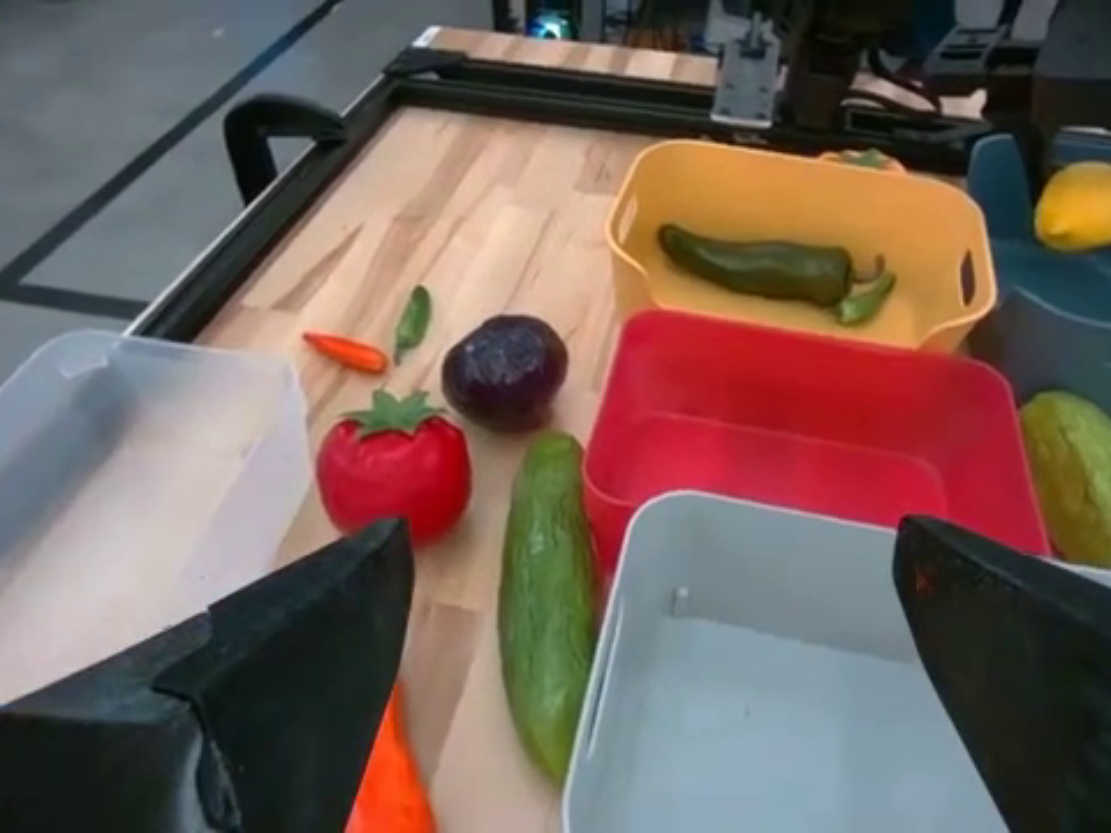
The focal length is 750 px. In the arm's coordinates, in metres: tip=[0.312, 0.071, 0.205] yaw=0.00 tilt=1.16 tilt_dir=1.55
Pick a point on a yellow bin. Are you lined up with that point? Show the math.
Yellow bin: pixel (646, 220)
Where the gripper would land if lowered straight down: below the picture
Offset right in the picture ≈ 0.035 m
Offset up in the picture ≈ 0.394 m
Picture right, in the arm's axes = (cos(yaw), sin(yaw)) = (cos(0.00), sin(0.00)) = (1.000, 0.000)
Picture up, in the arm's axes = (-sin(yaw), cos(yaw)) = (0.000, 1.000)
Move = offset right * picture right + offset up * picture up = 0.035 * (1.000, 0.000) + 0.394 * (0.000, 1.000) = (0.035, 0.394) m
Goal = tip + move = (0.312, 0.071) + (0.035, 0.394) = (0.347, 0.465) m
Distance to move = sqrt(0.035^2 + 0.394^2) = 0.396 m
Lined up (within 0.02 m)? 0.396 >= 0.02, so no
